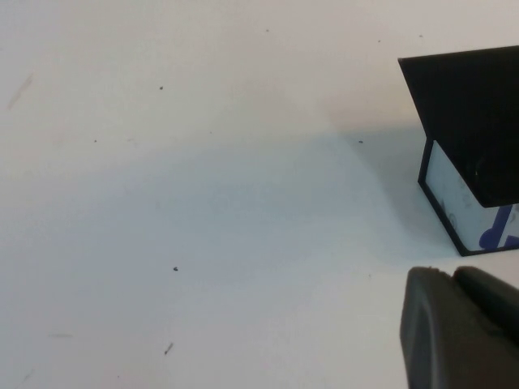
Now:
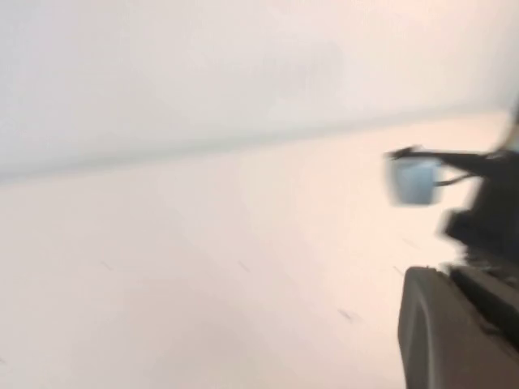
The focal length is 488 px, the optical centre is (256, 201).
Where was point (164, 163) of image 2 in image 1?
out of view
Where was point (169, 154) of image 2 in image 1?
out of view
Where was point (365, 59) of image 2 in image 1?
out of view
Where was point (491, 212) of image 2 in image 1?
out of view
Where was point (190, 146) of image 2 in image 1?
out of view
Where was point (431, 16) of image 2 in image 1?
out of view
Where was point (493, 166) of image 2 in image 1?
out of view
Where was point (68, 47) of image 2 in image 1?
out of view
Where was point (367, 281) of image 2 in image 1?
out of view
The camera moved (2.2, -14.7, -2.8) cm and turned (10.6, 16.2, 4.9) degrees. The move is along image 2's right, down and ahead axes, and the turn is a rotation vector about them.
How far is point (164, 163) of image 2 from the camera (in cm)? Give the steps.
Match in image 1: out of view, so can't triangulate
Estimated depth ≈ 76.2 cm
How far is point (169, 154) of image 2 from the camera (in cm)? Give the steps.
Match in image 1: out of view, so can't triangulate
Estimated depth ≈ 77.6 cm
